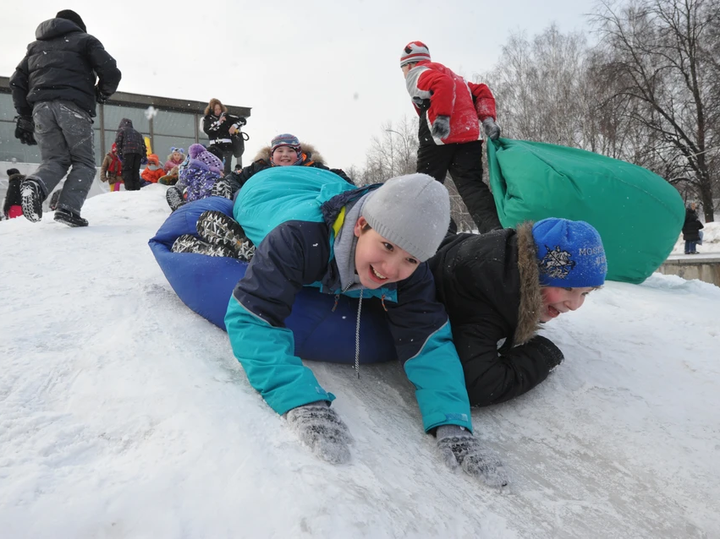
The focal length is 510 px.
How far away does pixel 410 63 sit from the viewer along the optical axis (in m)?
3.73

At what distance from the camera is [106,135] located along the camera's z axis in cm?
1536

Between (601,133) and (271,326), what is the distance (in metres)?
16.2

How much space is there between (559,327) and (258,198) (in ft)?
5.03

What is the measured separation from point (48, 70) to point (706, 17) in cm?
1689

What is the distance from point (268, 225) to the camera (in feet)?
6.32

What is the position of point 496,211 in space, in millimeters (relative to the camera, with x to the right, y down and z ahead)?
(925, -394, 3477)

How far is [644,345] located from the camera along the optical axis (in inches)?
92.1

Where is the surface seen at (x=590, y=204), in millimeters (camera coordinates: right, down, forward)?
(1325, -373, 2954)

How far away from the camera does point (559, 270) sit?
5.97 feet

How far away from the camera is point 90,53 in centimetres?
380

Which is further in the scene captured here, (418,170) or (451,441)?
(418,170)

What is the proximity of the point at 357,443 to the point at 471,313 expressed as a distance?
2.56 ft

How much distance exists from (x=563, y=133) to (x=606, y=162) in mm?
14277

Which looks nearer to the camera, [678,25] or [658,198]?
[658,198]

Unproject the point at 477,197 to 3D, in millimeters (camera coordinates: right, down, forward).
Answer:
(823, -506, 3583)

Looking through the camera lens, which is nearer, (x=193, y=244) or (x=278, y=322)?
(x=278, y=322)

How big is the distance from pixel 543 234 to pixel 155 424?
4.68ft

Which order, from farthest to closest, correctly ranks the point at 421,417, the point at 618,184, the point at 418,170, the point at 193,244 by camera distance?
1. the point at 418,170
2. the point at 618,184
3. the point at 193,244
4. the point at 421,417

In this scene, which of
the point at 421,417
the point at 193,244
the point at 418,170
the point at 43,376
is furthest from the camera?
the point at 418,170

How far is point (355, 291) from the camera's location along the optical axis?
5.86 feet

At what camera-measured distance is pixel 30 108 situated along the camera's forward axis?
384 cm

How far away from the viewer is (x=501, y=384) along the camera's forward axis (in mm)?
1744
